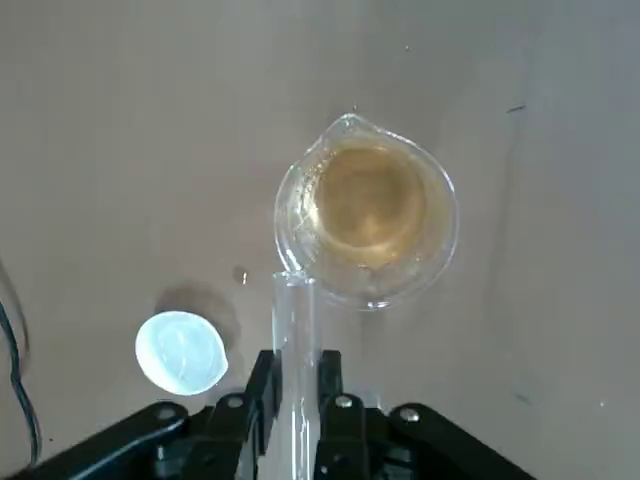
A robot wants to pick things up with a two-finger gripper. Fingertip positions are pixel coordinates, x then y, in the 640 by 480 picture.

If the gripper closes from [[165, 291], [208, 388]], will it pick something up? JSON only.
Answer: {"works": true}

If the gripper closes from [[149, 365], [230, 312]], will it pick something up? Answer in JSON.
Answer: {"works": true}

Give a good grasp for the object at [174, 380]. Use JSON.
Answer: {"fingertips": [[142, 306], [236, 375]]}

